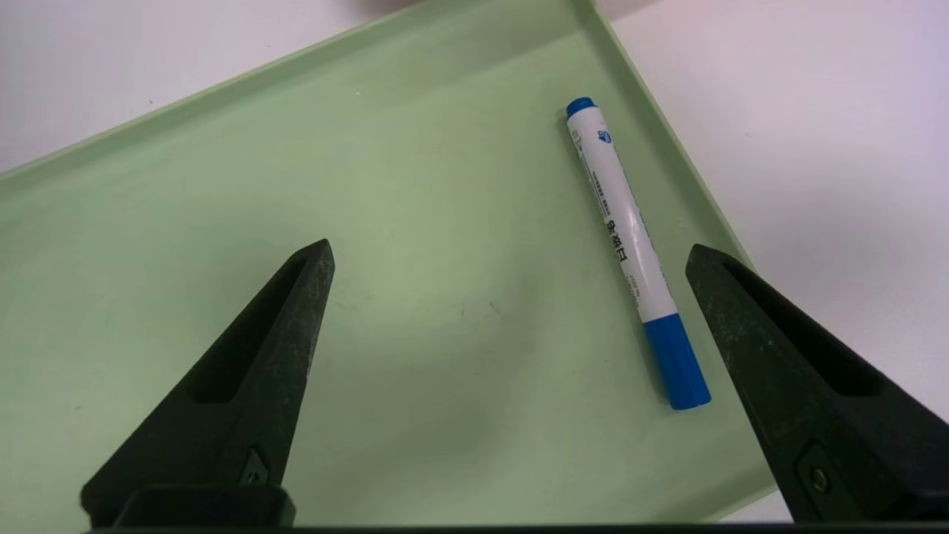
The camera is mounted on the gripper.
1. Considering only the vertical axis of the image, is the pale green tray seen at column 223, row 185 down or up from the blue cap seen at column 678, row 362?
up
2. For the blue cap seen at column 678, row 362 to end up at the pale green tray seen at column 223, row 185, does it shift right or left?
left
3. Is the blue cap seen at column 678, row 362 over 2.7 centimetres across? True or false?
False.
